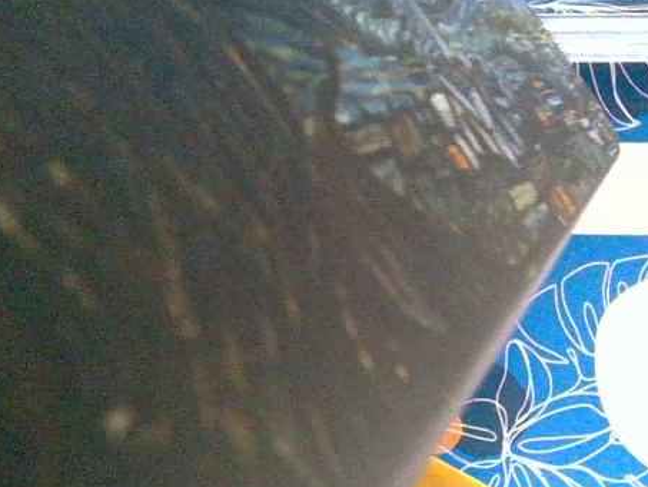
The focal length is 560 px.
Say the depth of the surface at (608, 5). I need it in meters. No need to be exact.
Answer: It's roughly 0.65 meters from the lens.
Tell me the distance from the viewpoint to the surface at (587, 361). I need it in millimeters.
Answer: About 652 millimeters.
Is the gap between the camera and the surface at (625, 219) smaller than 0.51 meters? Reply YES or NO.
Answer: NO
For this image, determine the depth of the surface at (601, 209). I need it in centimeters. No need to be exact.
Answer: Its depth is about 67 centimeters.
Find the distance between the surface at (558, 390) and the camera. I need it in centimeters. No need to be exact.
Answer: Maybe 65 centimeters.
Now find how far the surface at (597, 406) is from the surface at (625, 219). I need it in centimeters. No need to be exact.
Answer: About 22 centimeters apart.
